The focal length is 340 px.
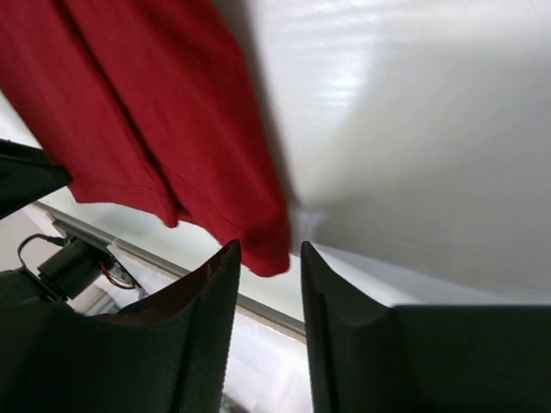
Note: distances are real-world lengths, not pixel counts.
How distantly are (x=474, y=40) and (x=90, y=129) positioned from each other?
18.9cm

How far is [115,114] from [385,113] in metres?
0.130

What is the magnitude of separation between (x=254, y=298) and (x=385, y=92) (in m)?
0.192

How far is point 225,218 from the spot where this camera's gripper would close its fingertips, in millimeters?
25

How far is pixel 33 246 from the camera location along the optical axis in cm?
66.8

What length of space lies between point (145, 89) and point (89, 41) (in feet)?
0.107

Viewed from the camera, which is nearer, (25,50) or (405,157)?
(405,157)

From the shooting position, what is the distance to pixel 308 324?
0.363 ft

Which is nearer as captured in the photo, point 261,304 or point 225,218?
point 225,218

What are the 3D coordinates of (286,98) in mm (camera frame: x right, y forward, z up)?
(1, 108, 34)

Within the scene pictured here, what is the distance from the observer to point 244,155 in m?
0.125

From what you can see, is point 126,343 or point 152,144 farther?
point 152,144

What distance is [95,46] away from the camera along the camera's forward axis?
137mm

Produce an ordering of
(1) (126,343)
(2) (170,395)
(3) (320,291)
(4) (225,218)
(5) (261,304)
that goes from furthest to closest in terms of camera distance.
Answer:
(5) (261,304)
(4) (225,218)
(3) (320,291)
(2) (170,395)
(1) (126,343)

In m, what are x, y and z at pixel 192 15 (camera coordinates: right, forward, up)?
(-0.027, 0.101, 0.057)

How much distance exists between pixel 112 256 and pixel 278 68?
39.2 centimetres

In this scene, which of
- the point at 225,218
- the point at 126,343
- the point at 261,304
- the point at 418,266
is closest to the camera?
the point at 126,343

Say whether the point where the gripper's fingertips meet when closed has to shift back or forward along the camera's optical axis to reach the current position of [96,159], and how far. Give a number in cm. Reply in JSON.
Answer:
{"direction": "forward", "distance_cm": 6.1}

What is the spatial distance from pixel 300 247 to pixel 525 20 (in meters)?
0.108

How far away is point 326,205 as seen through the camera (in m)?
0.131

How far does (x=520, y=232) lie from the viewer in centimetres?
9.2

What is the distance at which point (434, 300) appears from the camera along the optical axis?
13.1 cm

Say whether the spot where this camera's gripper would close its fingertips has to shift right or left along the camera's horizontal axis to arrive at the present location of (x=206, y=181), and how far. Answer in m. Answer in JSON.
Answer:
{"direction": "left", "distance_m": 0.028}

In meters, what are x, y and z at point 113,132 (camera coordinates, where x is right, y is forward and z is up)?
(-0.088, 0.174, 0.037)

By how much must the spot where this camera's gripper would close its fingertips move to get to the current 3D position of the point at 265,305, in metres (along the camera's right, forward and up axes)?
(-0.007, 0.092, -0.053)

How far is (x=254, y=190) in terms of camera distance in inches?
5.39

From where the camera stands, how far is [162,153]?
16.1cm
